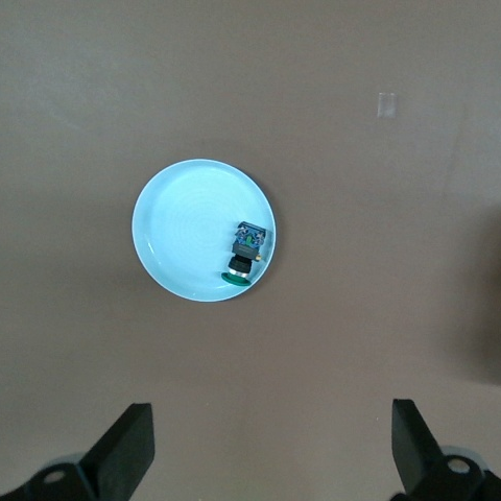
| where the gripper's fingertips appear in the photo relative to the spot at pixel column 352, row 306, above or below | below |
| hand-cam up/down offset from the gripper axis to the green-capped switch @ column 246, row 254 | up: 0.033 m |
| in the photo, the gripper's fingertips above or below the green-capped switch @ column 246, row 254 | below |
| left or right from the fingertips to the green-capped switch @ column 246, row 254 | left |
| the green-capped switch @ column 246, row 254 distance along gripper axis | 0.344 m |
